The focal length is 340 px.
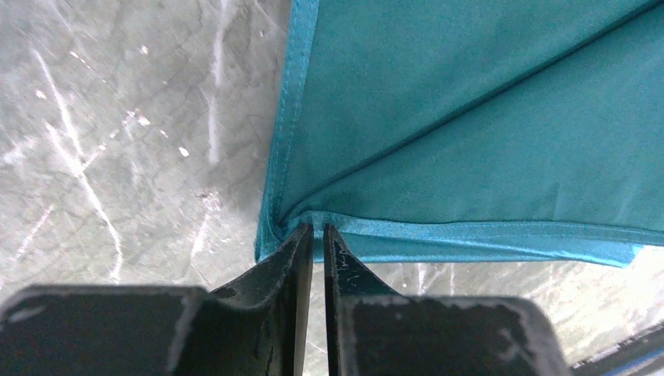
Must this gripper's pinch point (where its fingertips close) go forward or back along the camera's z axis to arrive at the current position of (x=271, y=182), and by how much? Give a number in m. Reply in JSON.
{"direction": "back", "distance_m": 0.020}

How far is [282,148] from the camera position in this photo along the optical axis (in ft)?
0.41

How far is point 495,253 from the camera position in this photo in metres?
0.18

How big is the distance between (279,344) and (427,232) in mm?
108

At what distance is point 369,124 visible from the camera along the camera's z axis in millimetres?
130

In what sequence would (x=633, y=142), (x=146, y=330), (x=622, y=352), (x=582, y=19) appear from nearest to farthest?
1. (x=146, y=330)
2. (x=582, y=19)
3. (x=633, y=142)
4. (x=622, y=352)

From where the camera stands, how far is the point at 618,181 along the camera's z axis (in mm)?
184

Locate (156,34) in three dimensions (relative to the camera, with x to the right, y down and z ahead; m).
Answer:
(-0.051, -0.046, 0.098)

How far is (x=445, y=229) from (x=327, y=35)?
0.10 m

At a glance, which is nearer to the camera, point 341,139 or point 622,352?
point 341,139

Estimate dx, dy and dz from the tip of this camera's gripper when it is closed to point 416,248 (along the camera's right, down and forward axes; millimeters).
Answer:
(48, 11, 16)

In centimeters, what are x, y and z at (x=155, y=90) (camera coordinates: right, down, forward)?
(-5.6, -3.2, 10.7)

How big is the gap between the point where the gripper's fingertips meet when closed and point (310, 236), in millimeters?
12

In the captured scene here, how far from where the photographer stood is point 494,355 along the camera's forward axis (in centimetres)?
3.0

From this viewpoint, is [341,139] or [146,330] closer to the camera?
[146,330]

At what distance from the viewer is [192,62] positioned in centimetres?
10.5

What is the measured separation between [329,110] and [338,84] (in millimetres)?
10

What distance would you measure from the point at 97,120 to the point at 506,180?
171 millimetres

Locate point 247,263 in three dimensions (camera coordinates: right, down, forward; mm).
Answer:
(-39, 34, 156)

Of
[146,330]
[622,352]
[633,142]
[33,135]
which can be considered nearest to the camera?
[146,330]

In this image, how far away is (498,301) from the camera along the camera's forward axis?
0.03m

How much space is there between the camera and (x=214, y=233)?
142 mm

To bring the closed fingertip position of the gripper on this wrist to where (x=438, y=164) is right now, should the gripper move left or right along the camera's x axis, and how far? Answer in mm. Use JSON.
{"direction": "right", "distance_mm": 53}

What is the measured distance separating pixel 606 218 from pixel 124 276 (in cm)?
25.4

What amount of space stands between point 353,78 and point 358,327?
10.1 centimetres

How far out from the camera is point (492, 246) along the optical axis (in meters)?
0.17
